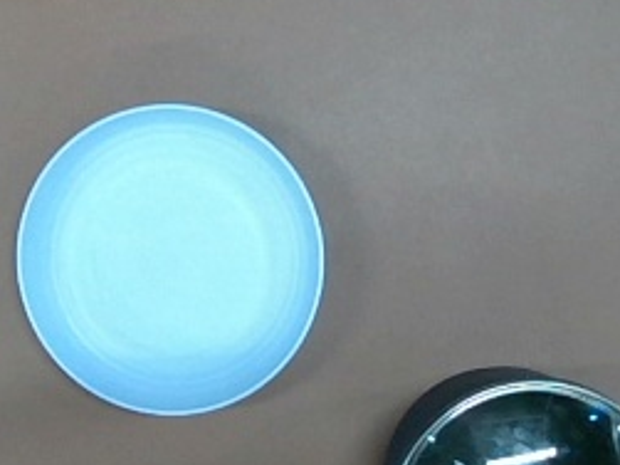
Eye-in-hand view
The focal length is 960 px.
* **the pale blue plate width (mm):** 199
